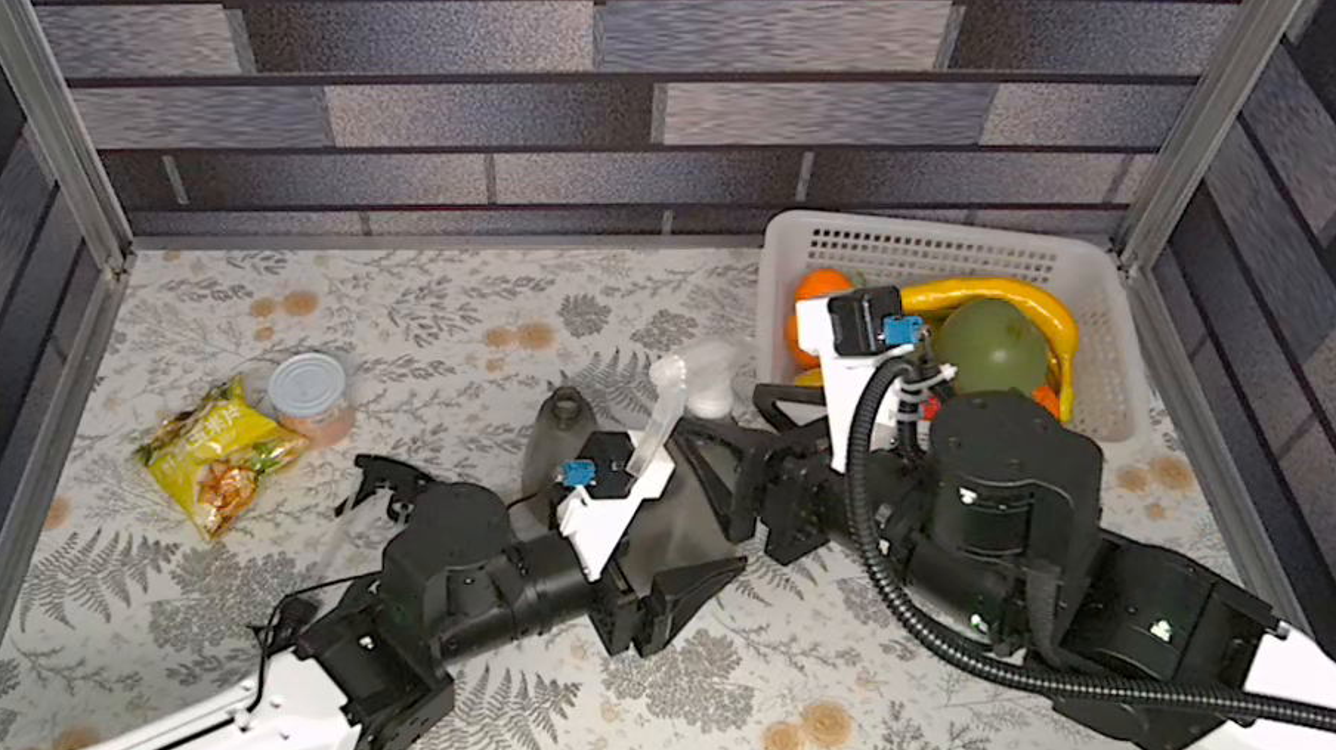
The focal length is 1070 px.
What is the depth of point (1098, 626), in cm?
47.3
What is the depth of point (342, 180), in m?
1.213
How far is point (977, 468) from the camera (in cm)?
46.0
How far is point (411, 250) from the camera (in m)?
1.236
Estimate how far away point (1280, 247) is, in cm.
103.0
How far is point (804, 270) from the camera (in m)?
1.140
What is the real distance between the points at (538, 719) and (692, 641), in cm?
15.0
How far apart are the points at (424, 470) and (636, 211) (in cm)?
40.7
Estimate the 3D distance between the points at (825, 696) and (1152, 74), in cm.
72.5
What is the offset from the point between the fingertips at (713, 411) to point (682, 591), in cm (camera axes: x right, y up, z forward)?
-1.9, -10.9, -0.2
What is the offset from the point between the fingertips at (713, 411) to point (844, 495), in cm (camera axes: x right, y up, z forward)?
5.6, -3.8, -9.2
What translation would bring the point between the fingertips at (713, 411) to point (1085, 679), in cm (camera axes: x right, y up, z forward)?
13.9, -10.5, -18.1
